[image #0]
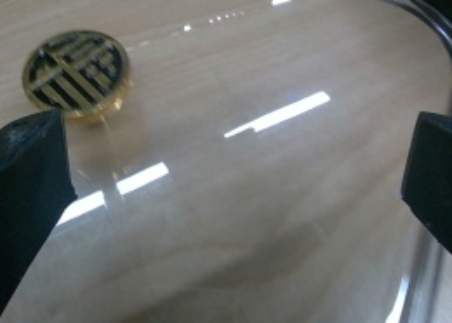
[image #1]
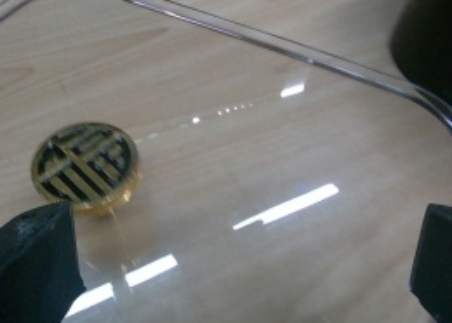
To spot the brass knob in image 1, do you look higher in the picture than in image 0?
No.
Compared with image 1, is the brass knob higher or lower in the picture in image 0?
Higher.
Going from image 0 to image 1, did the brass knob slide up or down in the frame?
Down.
